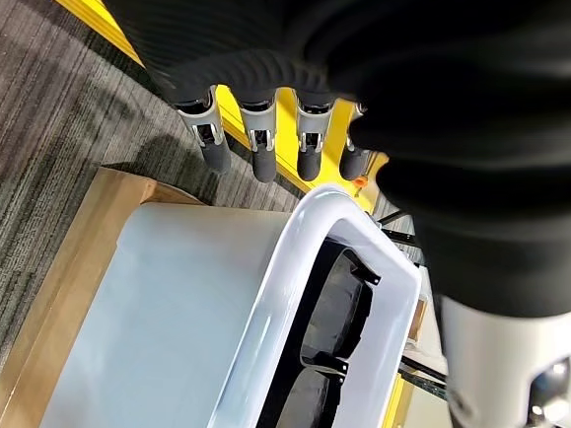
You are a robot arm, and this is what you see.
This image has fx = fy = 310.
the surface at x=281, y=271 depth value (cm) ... 19
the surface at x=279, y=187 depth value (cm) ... 80
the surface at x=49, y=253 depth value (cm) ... 47
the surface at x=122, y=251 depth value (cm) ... 36
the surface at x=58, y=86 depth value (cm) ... 45
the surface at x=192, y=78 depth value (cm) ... 9
